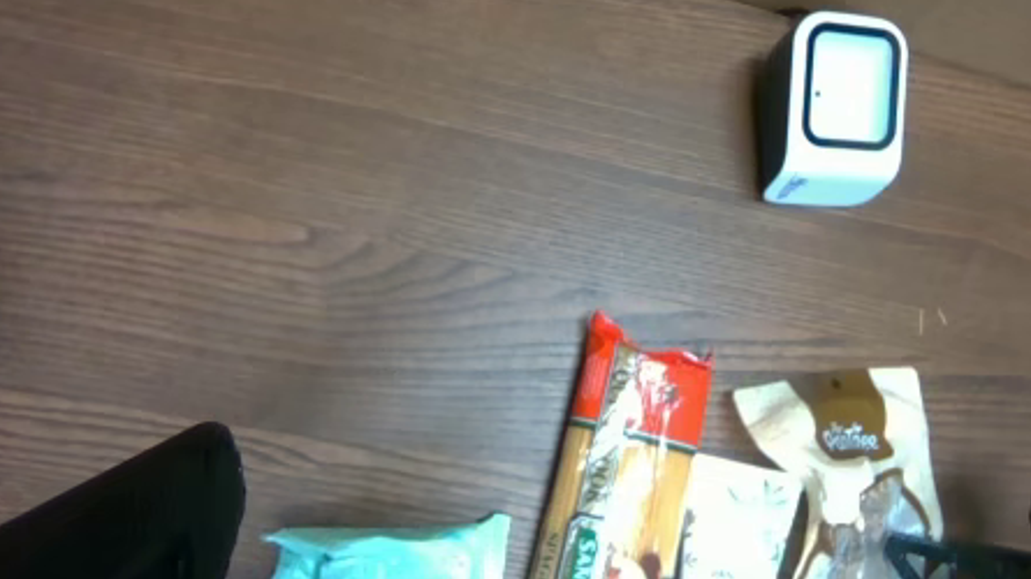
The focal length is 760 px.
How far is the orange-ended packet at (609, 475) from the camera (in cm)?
46.8
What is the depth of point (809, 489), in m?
0.510
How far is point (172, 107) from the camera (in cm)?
47.7
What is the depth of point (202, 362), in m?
0.439
